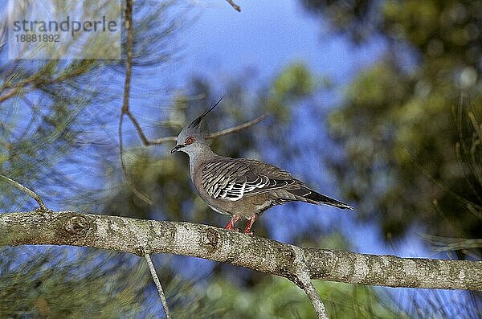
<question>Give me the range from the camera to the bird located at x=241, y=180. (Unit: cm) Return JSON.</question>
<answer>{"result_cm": 172.8}</answer>
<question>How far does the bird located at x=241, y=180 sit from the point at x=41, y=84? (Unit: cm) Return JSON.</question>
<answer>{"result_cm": 66.9}</answer>
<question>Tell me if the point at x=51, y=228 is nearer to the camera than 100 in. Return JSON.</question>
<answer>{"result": true}</answer>
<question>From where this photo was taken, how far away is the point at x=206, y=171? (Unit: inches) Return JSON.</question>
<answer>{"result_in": 69.4}</answer>
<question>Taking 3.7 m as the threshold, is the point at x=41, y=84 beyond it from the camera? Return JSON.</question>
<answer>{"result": false}</answer>
